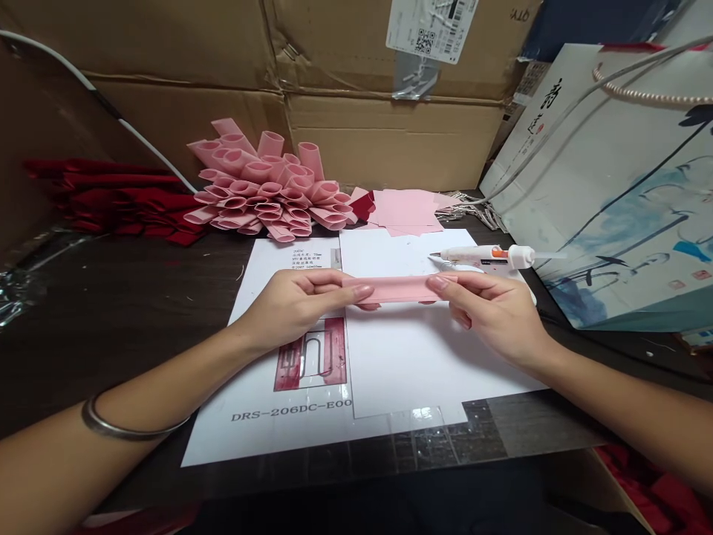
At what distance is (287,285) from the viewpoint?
0.200 meters

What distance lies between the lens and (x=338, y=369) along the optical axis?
0.222m

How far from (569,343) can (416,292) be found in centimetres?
19.0

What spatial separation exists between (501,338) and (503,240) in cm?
27.2

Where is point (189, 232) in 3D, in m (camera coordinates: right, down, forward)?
(-0.219, -0.062, 0.344)

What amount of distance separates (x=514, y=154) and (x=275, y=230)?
0.419m

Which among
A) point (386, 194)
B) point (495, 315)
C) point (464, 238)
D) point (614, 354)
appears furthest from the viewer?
point (386, 194)

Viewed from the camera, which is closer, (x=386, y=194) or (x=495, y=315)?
(x=495, y=315)

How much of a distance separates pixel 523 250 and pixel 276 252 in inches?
11.66

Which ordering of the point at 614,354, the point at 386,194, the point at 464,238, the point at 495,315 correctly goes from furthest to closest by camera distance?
the point at 386,194
the point at 464,238
the point at 614,354
the point at 495,315

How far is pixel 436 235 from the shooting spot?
36.1 centimetres

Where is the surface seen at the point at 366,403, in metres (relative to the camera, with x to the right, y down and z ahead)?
(0.009, 0.152, 0.199)

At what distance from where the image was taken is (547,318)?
0.797 ft

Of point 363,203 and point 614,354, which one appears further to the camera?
point 363,203

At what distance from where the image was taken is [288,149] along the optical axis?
349 millimetres

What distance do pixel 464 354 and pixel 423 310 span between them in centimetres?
7.0

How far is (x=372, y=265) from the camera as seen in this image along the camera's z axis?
31.3 centimetres

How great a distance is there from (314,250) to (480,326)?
0.245 metres

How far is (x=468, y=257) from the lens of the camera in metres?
0.262

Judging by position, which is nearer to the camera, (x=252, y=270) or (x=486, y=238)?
(x=252, y=270)

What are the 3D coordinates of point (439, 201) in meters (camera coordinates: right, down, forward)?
(0.145, -0.153, 0.401)

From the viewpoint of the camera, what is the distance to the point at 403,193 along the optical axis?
1.343ft

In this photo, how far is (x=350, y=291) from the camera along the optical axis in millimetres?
200
